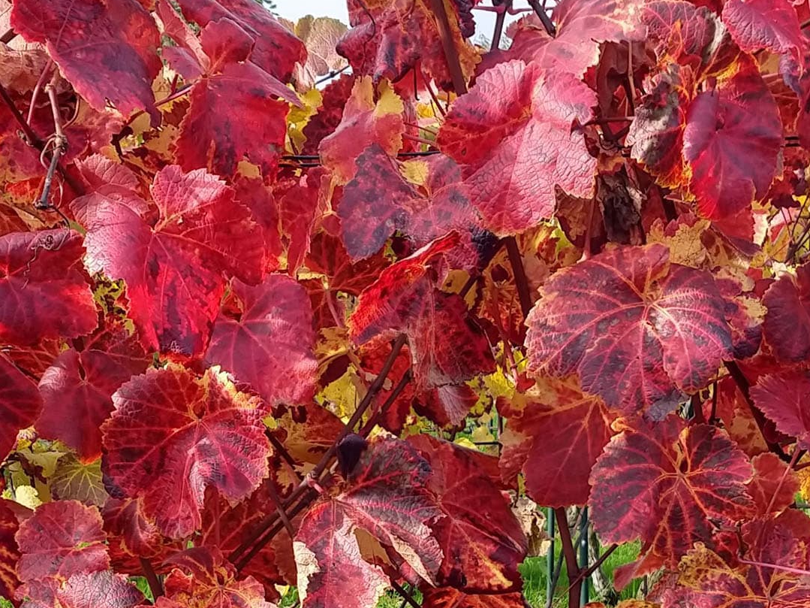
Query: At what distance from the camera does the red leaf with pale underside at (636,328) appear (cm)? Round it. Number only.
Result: 109
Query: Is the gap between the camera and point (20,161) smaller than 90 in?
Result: Yes
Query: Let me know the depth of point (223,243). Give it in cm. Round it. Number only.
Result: 109
